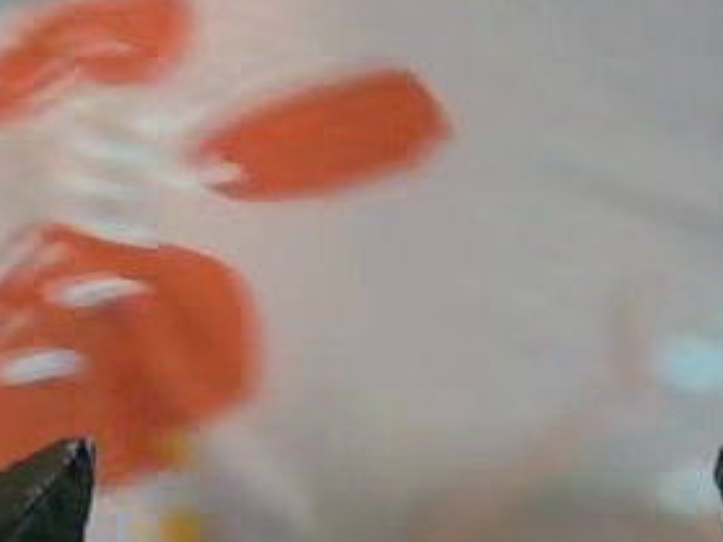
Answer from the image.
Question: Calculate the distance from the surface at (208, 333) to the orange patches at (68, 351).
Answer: ~1.0 inches

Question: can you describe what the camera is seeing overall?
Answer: it's a very blurry close-up of a pale greyish surface, with vivid colour on the left side and some faint glints and pinkish smudges toward the lower right. dark pointed tips, probably the gripper's, poke in at the bottom left and the right edge. it's too out of focus to say for sure what most of it is.

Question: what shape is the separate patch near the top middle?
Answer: it's a slanted, elongated blob with a blunt, slightly angular right end.

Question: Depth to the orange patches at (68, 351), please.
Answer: ~7.1 inches

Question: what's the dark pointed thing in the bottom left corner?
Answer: it looks like the tip of one of the gripper's fingers.

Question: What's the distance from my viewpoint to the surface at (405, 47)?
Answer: ~9.7 inches

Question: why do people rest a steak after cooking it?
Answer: so it keeps more of its juices

